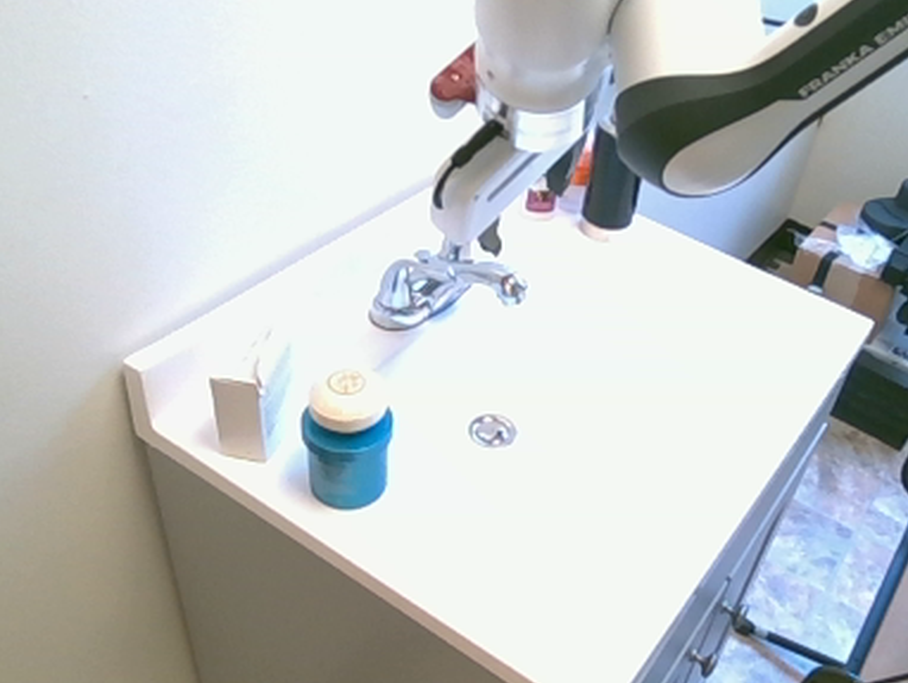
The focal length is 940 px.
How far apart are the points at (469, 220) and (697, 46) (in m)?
0.224
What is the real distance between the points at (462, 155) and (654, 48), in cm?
16.3
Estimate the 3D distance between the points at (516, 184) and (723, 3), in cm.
22.5
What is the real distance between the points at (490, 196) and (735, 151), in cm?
21.7
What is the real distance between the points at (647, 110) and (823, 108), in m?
0.102
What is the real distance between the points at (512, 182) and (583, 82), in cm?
11.5
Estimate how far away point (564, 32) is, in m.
0.559
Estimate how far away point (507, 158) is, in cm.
68.0
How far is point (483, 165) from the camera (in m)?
0.674
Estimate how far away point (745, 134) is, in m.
0.545
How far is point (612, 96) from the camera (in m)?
0.762
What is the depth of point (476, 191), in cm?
67.4
